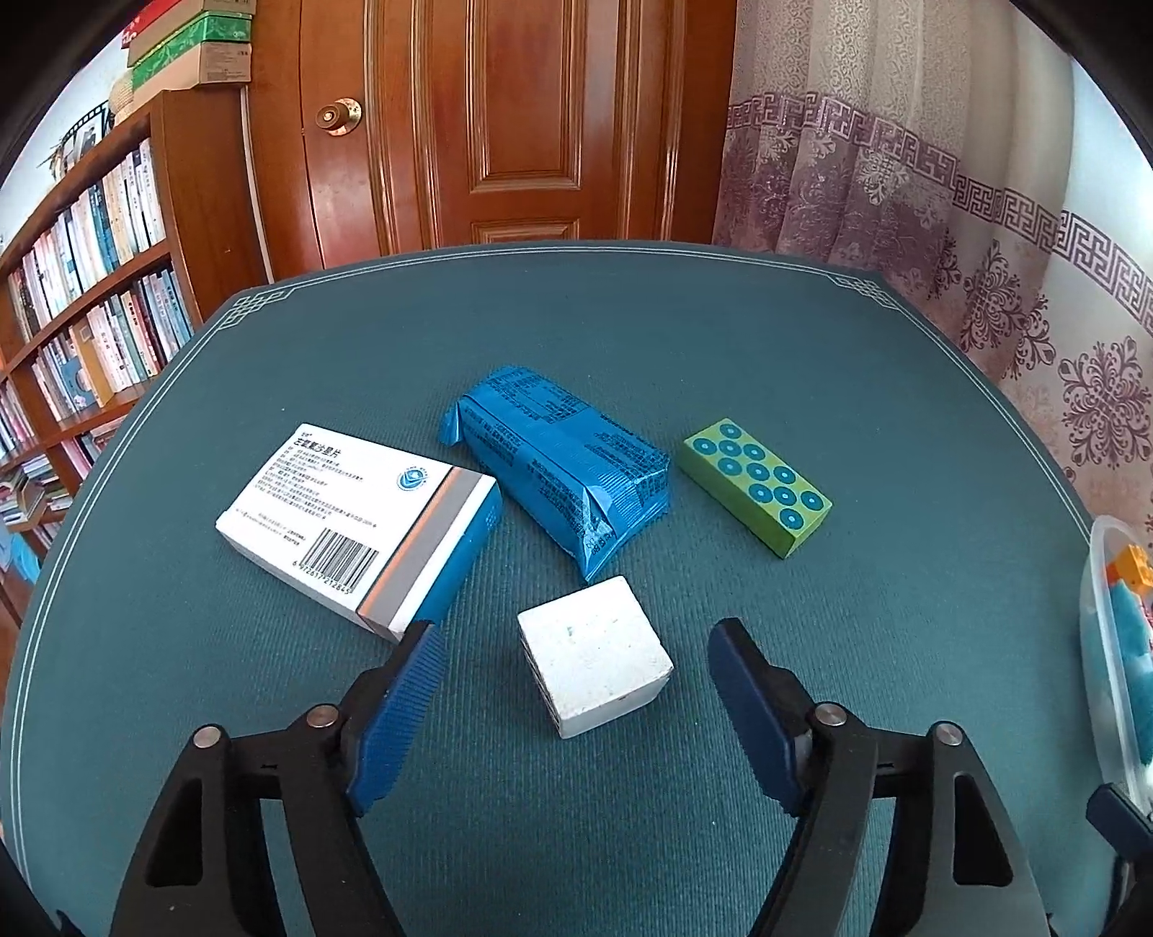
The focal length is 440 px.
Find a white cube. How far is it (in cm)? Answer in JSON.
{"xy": [594, 662], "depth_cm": 10.0}
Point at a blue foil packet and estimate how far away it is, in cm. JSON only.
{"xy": [561, 462], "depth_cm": 14.9}
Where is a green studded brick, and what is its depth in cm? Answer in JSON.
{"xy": [757, 487], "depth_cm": 15.7}
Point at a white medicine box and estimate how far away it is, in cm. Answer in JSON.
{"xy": [361, 527], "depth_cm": 13.4}
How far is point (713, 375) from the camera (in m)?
0.231
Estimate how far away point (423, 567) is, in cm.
12.6
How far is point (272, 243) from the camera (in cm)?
57.8
